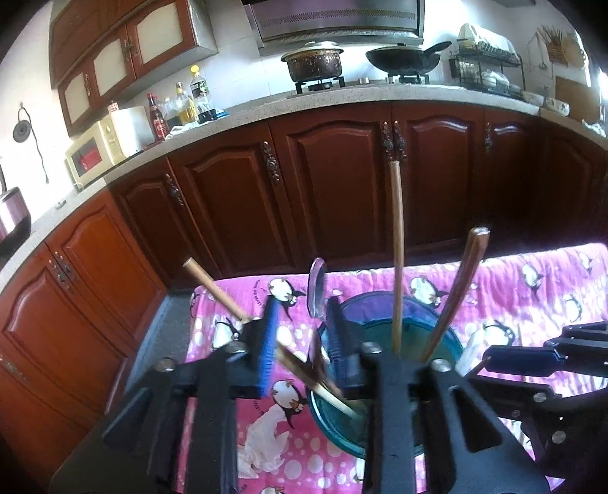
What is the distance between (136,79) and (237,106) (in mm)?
593

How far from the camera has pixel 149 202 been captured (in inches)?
32.62

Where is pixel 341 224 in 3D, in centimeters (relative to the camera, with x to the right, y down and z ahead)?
(15.8, -9.3, 88.8)

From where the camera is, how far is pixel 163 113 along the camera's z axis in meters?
0.86

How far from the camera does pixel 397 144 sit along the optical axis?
0.69 meters

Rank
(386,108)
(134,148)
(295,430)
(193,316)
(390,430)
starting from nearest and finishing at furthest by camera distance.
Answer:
1. (390,430)
2. (295,430)
3. (193,316)
4. (386,108)
5. (134,148)

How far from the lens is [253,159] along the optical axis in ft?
2.42

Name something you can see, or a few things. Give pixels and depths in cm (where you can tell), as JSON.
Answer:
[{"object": "teal cup", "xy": [450, 338], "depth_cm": 14.3}, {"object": "slanted wooden chopstick", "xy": [216, 291]}]

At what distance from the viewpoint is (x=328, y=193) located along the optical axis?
0.81 m

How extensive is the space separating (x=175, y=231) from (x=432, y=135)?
108.5 centimetres

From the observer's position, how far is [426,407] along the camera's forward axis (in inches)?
2.37

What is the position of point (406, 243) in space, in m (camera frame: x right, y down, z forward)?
(0.449, -0.024, 0.930)

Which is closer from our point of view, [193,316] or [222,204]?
[193,316]

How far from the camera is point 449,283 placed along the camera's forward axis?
0.846 ft

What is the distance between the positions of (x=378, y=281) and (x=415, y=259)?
2.677 ft

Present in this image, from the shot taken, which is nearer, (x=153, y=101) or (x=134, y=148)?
(x=153, y=101)

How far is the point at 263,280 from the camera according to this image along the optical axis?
1.092ft

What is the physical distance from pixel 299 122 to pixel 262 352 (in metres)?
0.73
